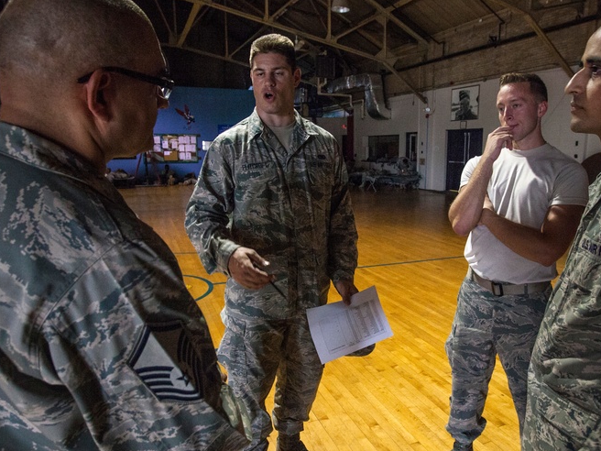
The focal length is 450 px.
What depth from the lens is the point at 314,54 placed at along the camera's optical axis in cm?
1683

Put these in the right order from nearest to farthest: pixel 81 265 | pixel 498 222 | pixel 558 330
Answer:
pixel 81 265
pixel 558 330
pixel 498 222

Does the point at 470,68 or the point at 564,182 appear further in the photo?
the point at 470,68

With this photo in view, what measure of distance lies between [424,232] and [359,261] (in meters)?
2.33

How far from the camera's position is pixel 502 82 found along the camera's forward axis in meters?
1.79

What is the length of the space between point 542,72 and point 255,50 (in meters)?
10.1

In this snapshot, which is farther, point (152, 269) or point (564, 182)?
point (564, 182)

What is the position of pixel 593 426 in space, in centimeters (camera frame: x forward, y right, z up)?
(85, 61, -42)

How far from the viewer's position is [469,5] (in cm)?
1071

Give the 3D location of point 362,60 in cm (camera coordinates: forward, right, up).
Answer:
(1646, 232, 601)

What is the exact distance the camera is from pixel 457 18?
11.5 metres

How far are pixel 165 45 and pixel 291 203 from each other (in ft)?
54.1

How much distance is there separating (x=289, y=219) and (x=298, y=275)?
23cm

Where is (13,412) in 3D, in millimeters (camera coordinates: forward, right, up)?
(724, -432, -285)

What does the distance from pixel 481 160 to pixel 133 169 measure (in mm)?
17115

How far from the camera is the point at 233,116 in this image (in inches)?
699

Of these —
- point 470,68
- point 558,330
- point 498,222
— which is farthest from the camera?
point 470,68

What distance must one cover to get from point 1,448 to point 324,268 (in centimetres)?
132

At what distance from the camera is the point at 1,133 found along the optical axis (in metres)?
0.69

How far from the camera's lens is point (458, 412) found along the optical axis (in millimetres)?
1830

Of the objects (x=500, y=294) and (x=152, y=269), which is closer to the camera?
(x=152, y=269)

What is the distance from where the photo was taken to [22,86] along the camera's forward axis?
75 cm

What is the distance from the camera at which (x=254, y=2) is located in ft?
52.6
